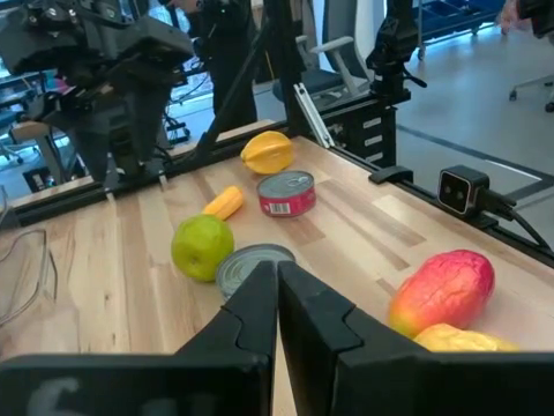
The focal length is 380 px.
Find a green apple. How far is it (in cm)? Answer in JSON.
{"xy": [202, 244], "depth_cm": 40.9}
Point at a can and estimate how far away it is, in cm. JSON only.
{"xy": [286, 197], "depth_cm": 51.3}
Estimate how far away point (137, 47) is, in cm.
28.5
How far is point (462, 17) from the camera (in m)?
3.82
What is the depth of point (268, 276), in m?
0.09
